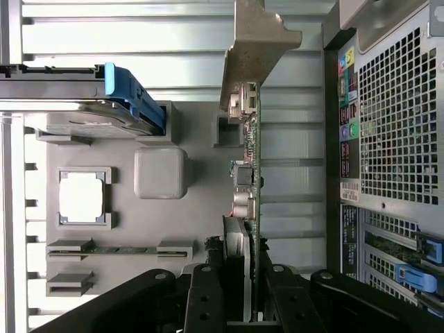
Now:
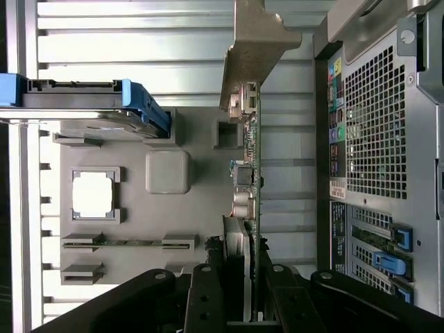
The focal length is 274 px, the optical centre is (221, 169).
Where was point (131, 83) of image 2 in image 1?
[115, 68]
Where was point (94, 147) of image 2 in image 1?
[83, 145]
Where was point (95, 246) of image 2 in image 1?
[83, 254]
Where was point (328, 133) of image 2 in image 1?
[338, 130]
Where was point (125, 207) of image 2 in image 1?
[116, 210]
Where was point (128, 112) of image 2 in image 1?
[114, 103]
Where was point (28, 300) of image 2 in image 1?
[12, 312]
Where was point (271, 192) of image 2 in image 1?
[275, 194]
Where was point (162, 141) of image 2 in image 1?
[157, 138]
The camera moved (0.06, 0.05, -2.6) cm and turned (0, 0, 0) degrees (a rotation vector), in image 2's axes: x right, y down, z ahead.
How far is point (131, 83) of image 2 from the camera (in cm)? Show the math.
Same point in image 1: (115, 68)
Lens distortion: small
Corrected for the turn = (115, 68) rotated by (0, 0, 0) degrees = (115, 68)
Parallax in x = 115 - 131 = -16 px
Pixels from centre = 115 - 221 = -106 px
Depth = (focal length * move right - pixels from centre * move ahead) / parallax = (274 * 0.06 - (-106) * (-2.6)) / (-16) = (16.44 - 275.6) / (-16) = -259.16 / (-16) = 16.2 cm
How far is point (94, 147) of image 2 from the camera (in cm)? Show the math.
Same point in image 1: (83, 145)
Lens distortion: small
Corrected for the turn = (83, 145) rotated by (0, 0, 0) degrees = (83, 145)
Parallax in x = 83 - 94 = -11 px
Pixels from centre = 83 - 221 = -138 px
Depth = (focal length * move right - pixels from centre * move ahead) / parallax = (274 * 0.06 - (-138) * (-2.6)) / (-11) = (16.44 - 358.8) / (-11) = -342.36 / (-11) = 31.1 cm
